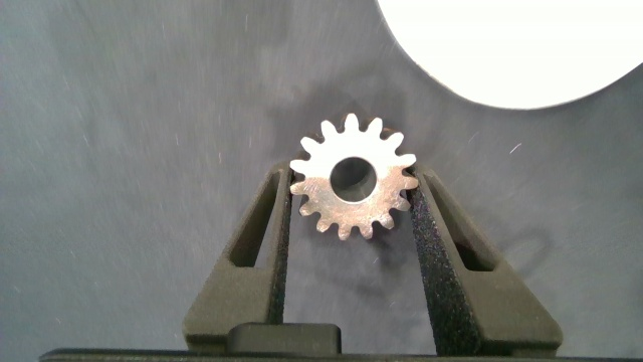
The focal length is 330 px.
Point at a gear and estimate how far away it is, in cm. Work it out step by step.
Pixel: (354, 199)
Edges: (351, 114), (355, 225)
Span in pixels = √((355 - 351)² + (225 - 114)²) = 111 px
Real span ≈ 4.1 cm
Distance = focal length × real span / span in pixels = 330 × 4.1 / 111 = 12.2 cm
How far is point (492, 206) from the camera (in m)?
0.157
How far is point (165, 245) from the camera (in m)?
0.157
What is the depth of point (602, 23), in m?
0.134
